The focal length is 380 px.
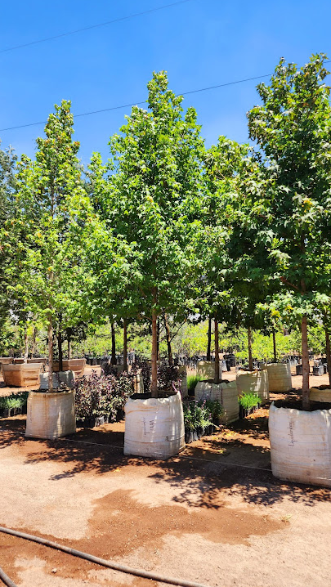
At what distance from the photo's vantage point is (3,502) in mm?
5478

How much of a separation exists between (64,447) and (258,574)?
5.49 m

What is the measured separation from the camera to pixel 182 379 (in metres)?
13.5

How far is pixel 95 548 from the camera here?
13.6 feet

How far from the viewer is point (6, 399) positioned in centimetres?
1187

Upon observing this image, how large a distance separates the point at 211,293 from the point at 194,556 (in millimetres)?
6046

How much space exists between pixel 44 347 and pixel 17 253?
2005 cm

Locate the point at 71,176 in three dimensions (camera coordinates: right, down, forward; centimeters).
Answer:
(-230, -287, 939)

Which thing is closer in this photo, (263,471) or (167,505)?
(167,505)

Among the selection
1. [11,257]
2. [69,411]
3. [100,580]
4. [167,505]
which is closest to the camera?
[100,580]

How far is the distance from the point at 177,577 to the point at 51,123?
10.3 meters

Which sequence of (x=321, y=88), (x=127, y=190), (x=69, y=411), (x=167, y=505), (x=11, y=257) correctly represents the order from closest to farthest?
(x=167, y=505)
(x=321, y=88)
(x=127, y=190)
(x=69, y=411)
(x=11, y=257)

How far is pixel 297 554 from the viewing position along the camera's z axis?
13.0 ft

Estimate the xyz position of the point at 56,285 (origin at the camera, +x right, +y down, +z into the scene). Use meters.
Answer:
(-2.57, -0.18, 9.07)

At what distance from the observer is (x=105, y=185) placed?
804 centimetres

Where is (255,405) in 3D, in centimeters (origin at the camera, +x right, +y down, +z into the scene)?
(265, 331, 1134)

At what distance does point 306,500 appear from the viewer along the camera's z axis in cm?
524

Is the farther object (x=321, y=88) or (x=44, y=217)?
(x=44, y=217)

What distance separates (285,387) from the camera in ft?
50.8

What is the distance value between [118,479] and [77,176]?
23.6ft

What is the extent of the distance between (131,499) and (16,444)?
13.5ft

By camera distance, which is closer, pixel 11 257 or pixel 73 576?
pixel 73 576

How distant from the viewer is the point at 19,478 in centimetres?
641
